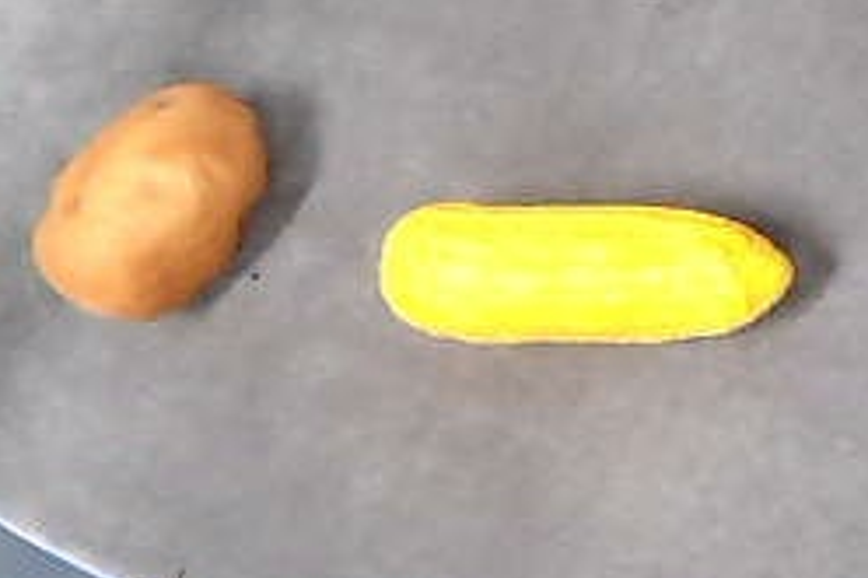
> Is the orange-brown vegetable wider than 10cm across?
No
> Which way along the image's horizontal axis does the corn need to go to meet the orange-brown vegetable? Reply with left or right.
Left
